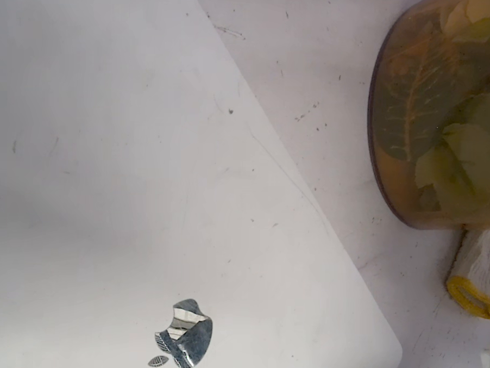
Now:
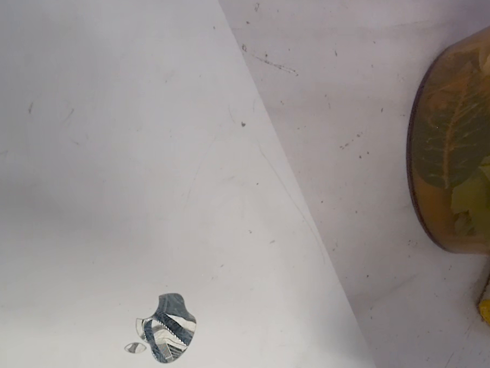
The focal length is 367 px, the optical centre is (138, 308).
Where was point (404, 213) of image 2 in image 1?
[367, 189]
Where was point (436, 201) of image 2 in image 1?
[399, 176]
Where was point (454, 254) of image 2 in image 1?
[420, 230]
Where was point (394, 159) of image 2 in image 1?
[354, 131]
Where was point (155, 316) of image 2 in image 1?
moved
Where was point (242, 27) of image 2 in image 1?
out of view
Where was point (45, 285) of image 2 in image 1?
out of view
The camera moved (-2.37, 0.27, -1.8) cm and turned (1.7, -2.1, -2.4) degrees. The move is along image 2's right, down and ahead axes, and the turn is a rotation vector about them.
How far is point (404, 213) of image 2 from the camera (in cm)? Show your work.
In image 1: (367, 189)
Lens distortion: small, but non-square pixels can throw off triangulation
Depth ≈ 25.7 cm
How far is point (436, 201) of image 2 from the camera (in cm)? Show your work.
In image 1: (399, 176)
Lens distortion: small, but non-square pixels can throw off triangulation
Depth ≈ 24.7 cm
